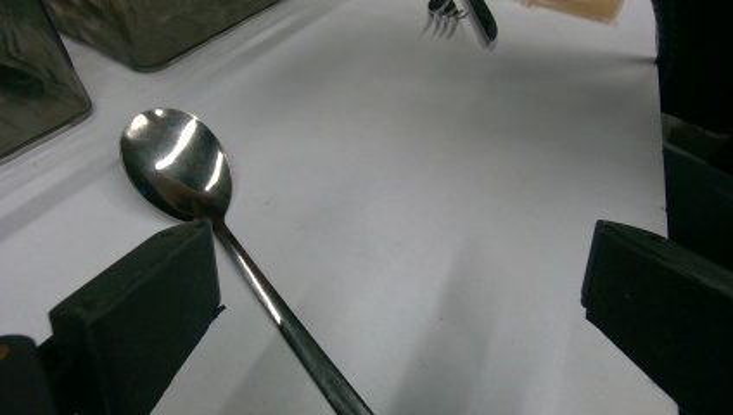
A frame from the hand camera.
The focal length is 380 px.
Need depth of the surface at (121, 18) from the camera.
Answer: 16.9 centimeters.
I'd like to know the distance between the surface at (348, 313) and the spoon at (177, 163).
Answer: 8.6 centimeters.
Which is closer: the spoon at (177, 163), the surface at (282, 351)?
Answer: The surface at (282, 351).
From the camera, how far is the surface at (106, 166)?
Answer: 15.3 centimeters.
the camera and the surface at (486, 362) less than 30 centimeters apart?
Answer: Yep.
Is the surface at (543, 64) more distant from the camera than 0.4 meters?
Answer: Nope.
